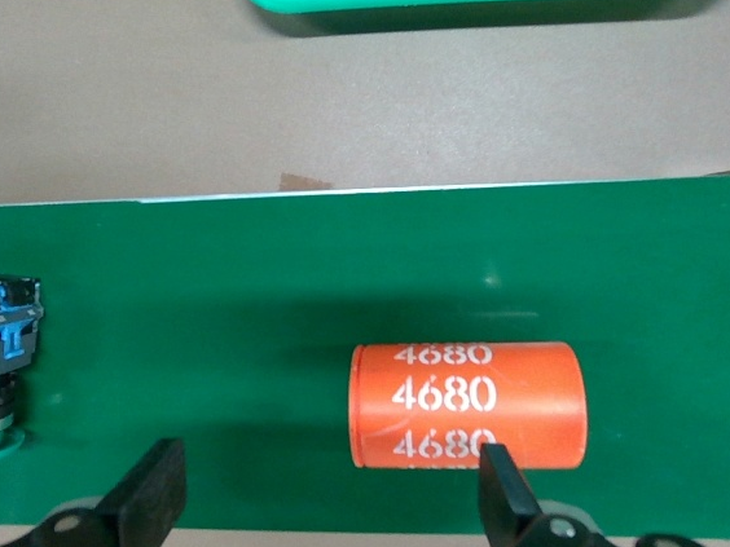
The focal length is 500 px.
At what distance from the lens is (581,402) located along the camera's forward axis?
0.169m

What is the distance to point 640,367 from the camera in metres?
0.200

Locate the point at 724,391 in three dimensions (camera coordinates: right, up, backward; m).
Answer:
(0.144, -0.047, -0.198)

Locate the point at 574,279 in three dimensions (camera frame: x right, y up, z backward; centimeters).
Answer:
(8.4, -0.3, -20.0)

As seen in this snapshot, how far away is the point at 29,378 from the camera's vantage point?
22.8cm

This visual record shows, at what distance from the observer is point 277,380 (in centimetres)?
21.6

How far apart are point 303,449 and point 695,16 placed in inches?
11.15

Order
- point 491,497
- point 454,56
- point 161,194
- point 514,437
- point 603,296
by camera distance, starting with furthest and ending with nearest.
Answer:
point 161,194 > point 454,56 > point 603,296 > point 514,437 > point 491,497

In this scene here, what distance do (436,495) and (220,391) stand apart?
0.104 meters

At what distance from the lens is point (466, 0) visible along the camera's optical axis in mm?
235

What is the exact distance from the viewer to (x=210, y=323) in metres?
0.216

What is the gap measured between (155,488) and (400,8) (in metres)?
0.246

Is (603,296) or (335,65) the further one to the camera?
(335,65)

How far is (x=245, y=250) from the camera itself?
21.1cm

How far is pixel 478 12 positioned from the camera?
0.257 meters

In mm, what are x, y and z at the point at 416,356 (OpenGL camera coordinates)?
(18, -30, -182)

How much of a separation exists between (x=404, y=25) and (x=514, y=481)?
0.230m

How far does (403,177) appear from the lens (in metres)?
0.271

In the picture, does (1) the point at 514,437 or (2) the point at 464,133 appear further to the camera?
(2) the point at 464,133

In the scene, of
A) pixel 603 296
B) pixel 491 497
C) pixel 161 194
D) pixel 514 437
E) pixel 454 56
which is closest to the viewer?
pixel 491 497

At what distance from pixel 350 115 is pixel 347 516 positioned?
0.198m

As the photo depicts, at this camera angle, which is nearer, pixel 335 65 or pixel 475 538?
pixel 335 65

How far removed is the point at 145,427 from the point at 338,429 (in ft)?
0.287
